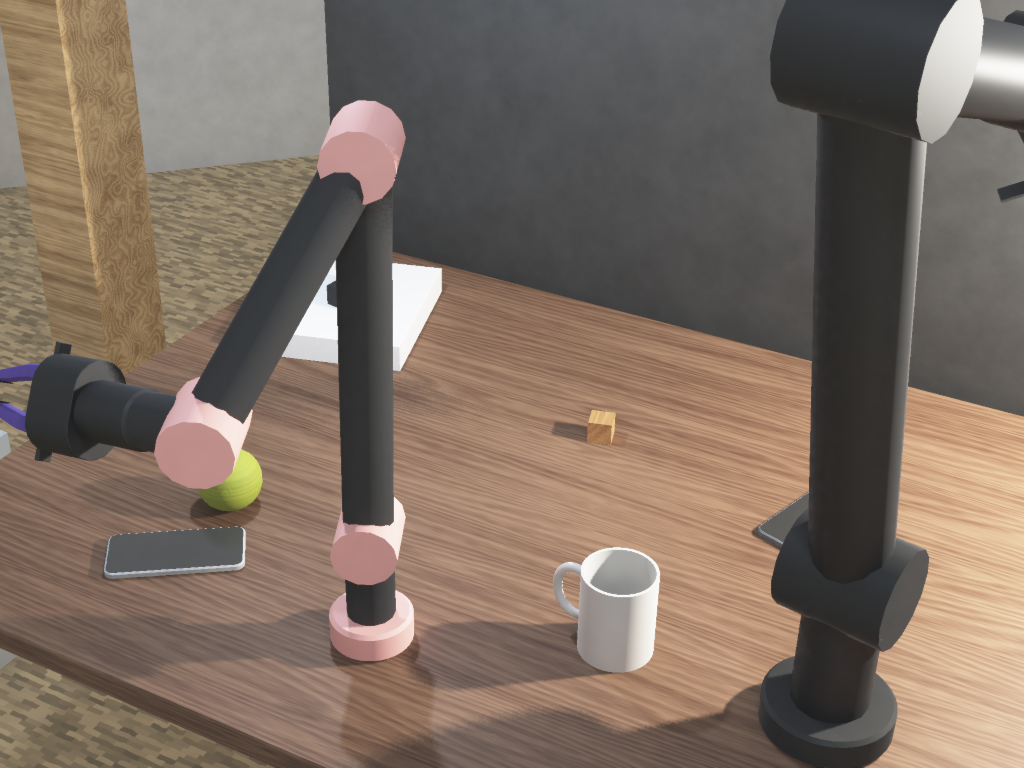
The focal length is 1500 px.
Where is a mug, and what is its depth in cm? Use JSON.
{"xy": [612, 618], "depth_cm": 149.7}
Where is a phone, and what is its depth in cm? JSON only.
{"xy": [175, 552], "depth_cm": 167.6}
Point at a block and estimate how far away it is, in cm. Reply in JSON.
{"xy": [601, 427], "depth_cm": 187.9}
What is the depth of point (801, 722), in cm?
142.7
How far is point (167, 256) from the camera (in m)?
4.378
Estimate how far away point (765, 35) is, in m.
1.923
